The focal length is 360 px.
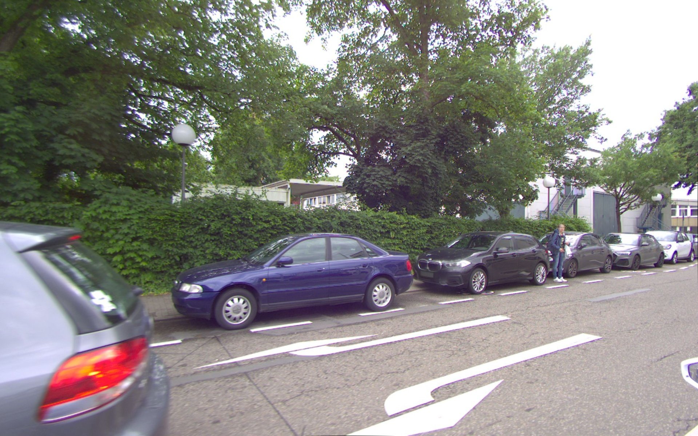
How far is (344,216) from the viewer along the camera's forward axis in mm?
10542

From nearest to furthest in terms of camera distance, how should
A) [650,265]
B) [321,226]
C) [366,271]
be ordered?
[366,271], [321,226], [650,265]

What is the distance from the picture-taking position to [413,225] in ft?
39.3

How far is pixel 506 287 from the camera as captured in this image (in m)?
9.05

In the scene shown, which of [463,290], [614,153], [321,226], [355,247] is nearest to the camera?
[355,247]

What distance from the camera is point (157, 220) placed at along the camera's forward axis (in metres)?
8.00

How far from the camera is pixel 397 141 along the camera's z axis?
500 inches

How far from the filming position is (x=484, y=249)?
357 inches

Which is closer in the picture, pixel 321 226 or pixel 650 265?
pixel 321 226

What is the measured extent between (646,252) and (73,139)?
19.9 meters

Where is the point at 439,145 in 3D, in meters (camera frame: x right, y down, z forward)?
(3.15, -2.59, 12.83)

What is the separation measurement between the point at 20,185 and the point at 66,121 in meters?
1.65

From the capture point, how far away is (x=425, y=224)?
40.4ft

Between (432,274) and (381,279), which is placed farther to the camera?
(432,274)

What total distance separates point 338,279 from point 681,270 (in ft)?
44.5

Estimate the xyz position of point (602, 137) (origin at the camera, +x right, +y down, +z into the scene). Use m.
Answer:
(14.62, -4.66, 20.84)

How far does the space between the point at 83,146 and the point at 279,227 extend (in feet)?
15.2

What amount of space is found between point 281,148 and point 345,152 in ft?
11.5

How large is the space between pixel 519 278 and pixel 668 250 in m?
11.8

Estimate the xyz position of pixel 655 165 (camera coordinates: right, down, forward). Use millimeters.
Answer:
(21207, -3714, 25007)

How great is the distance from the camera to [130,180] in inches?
436

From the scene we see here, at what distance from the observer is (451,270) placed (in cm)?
846

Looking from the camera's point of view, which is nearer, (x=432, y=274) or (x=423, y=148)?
(x=432, y=274)
